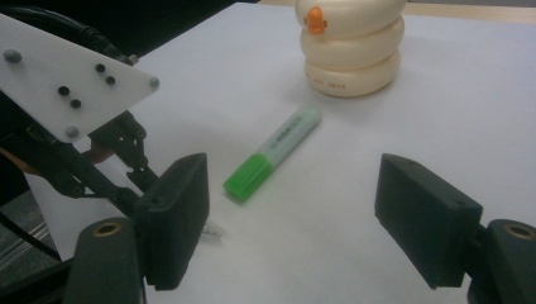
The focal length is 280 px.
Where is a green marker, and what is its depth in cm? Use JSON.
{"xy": [252, 174], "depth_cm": 22.7}
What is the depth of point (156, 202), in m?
0.068
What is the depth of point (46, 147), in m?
0.162
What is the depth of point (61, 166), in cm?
16.9
